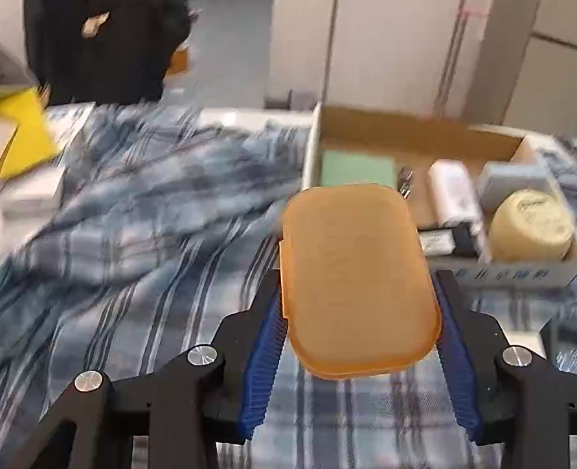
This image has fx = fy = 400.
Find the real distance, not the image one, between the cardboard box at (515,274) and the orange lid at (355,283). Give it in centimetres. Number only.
23.1
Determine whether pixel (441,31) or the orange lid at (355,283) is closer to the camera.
orange lid at (355,283)
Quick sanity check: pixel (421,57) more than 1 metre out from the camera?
Yes.
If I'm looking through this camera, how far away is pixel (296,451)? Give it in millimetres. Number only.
210
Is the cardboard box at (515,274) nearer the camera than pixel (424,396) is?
No.
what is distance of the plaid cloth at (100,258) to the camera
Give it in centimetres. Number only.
27.4
